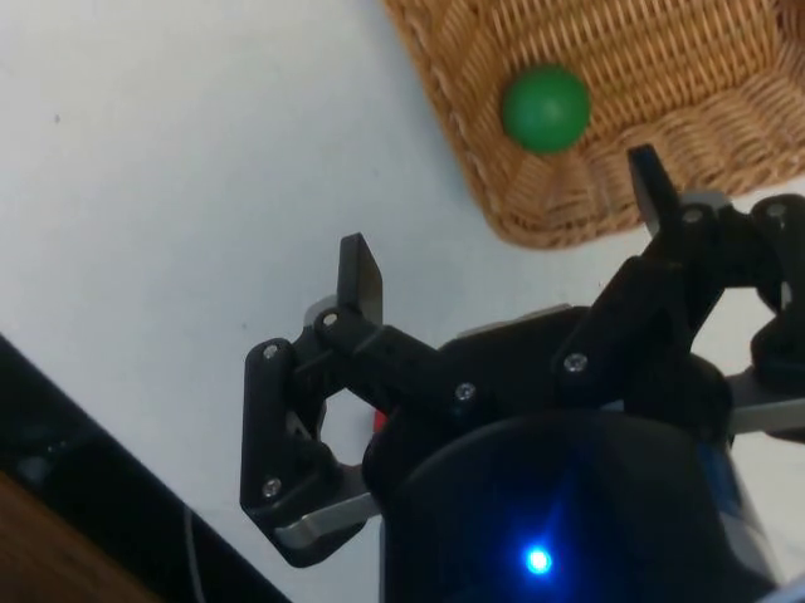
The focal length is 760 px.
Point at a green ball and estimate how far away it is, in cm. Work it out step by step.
Pixel: (546, 103)
Opposite edges: (502, 109), (590, 109)
Apparent span = 590 - 502 = 88 px
True span ~ 4.3 cm
Distance from the camera = focal length * true span / apparent span = 760 * 4.3 / 88 = 37.1 cm
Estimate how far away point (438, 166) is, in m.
0.457
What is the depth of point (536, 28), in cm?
38.4
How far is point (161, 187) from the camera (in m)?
0.484
